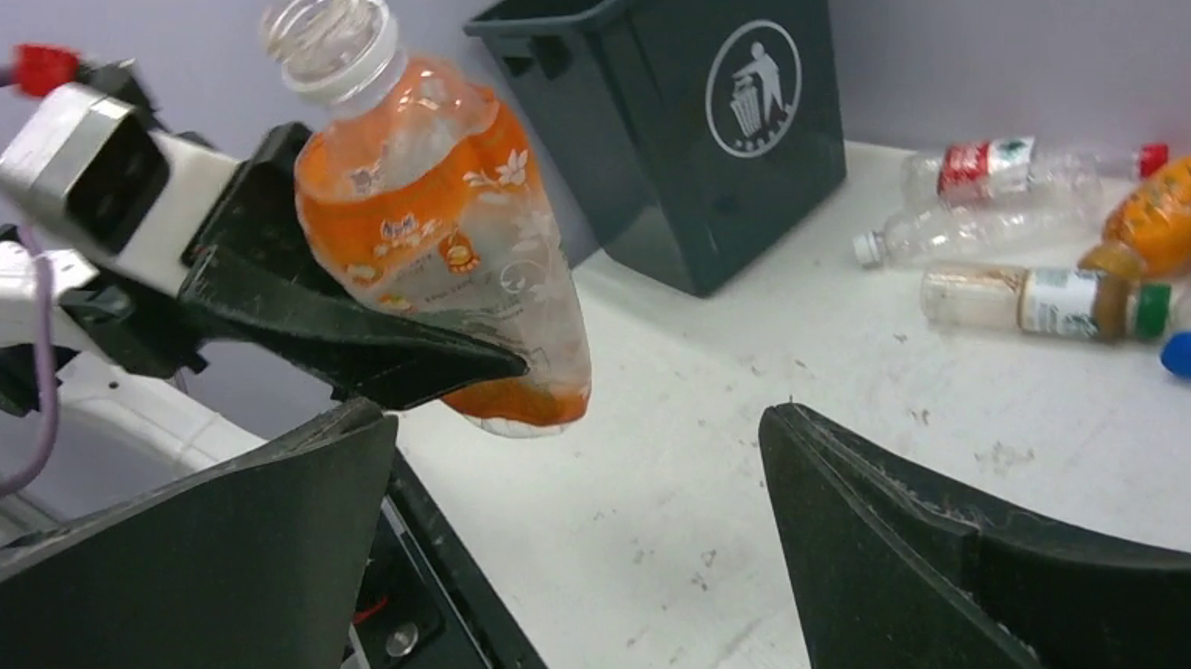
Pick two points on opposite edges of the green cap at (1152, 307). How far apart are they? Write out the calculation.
Physical size ≈ 4.2 cm
Opposite edges: (1147, 340), (1156, 283)
Size in pixels = √((1156 − 1147)² + (340 − 283)²) = 58 px
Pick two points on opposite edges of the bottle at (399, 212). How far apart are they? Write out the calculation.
Physical size ≈ 6.7 cm
Opposite edges: (310, 242), (536, 167)
Size in pixels = √((536 − 310)² + (242 − 167)²) = 238 px
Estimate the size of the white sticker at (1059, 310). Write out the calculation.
Physical size ≈ 5.3 cm
Opposite edges: (1059, 336), (1061, 269)
Size in pixels = √((1061 − 1059)² + (336 − 269)²) = 67 px
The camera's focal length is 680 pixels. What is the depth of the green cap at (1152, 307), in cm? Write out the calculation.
Depth = focal length × physical size ÷ size in pixels = 680 × 4.2 ÷ 58 = 49.2 cm
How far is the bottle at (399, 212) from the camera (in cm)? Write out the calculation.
Depth = focal length × physical size ÷ size in pixels = 680 × 6.7 ÷ 238 = 19.1 cm
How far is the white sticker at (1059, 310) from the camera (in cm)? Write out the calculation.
Depth = focal length × physical size ÷ size in pixels = 680 × 5.3 ÷ 67 = 53.8 cm
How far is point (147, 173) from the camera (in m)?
0.223
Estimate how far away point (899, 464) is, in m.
0.103
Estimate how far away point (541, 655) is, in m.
0.522
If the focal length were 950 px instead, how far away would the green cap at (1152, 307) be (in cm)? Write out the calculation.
Depth = focal length × physical size ÷ size in pixels = 950 × 4.2 ÷ 58 = 68.8 cm
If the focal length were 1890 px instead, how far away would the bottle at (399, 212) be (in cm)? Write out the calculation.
Depth = focal length × physical size ÷ size in pixels = 1890 × 6.7 ÷ 238 = 53.2 cm
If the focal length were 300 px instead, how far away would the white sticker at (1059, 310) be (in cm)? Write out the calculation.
Depth = focal length × physical size ÷ size in pixels = 300 × 5.3 ÷ 67 = 23.7 cm
